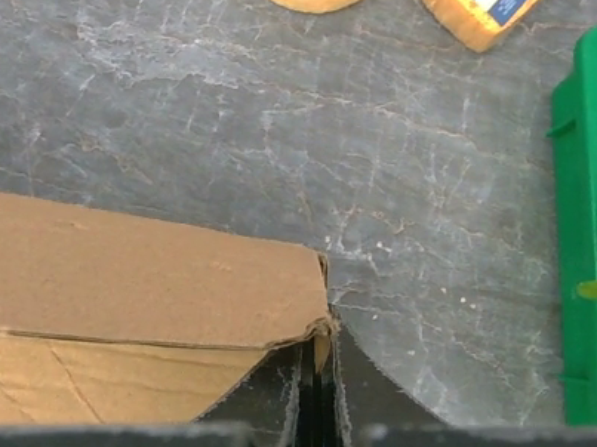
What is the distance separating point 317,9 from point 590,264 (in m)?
0.216

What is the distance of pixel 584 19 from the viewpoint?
38.3 centimetres

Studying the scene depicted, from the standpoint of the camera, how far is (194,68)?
34.9 cm

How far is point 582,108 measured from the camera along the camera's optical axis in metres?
0.310

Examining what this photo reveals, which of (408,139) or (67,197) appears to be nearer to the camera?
(67,197)

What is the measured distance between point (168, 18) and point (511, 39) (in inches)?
8.56

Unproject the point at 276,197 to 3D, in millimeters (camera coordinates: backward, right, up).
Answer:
(-341, -12, 15)

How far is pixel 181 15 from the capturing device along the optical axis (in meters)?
0.353

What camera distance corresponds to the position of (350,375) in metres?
0.097

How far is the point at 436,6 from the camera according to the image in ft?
1.174

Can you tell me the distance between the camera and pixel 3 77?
1.103 ft

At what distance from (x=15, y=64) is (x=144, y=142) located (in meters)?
0.085

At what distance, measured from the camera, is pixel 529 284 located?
0.350 meters

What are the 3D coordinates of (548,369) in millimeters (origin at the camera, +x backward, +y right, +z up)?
(-342, 153, -89)

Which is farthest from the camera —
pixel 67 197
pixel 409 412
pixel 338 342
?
pixel 67 197

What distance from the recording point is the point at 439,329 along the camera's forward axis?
1.113ft

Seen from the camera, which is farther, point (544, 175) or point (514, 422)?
point (544, 175)

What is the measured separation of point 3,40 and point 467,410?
343 mm

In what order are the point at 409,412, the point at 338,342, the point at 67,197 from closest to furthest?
the point at 409,412 → the point at 338,342 → the point at 67,197

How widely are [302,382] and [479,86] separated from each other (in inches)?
12.45

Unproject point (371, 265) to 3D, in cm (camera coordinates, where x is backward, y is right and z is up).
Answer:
(-34.1, 4.3, -2.5)

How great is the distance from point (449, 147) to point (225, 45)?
0.149m
